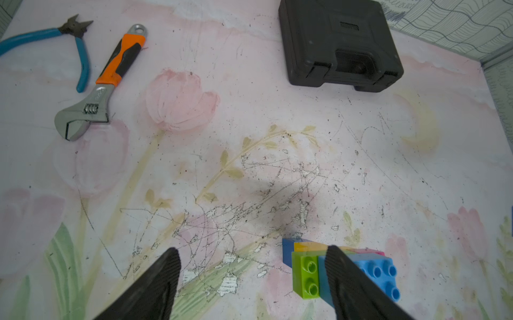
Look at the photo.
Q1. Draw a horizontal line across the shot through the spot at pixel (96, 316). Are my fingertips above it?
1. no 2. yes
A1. 2. yes

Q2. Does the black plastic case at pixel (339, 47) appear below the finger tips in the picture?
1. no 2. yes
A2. 1. no

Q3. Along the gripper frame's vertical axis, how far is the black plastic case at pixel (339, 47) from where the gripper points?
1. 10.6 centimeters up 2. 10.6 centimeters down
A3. 1. 10.6 centimeters up

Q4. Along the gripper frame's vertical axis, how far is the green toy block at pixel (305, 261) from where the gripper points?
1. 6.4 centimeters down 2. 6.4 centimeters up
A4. 1. 6.4 centimeters down

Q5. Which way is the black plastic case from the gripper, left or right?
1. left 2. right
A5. 2. right

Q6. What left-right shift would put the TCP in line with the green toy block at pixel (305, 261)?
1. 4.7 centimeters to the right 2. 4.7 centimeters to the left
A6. 1. 4.7 centimeters to the right

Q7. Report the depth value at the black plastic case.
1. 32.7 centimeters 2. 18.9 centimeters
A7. 1. 32.7 centimeters

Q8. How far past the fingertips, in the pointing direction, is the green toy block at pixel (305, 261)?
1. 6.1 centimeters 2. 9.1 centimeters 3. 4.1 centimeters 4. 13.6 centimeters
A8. 3. 4.1 centimeters

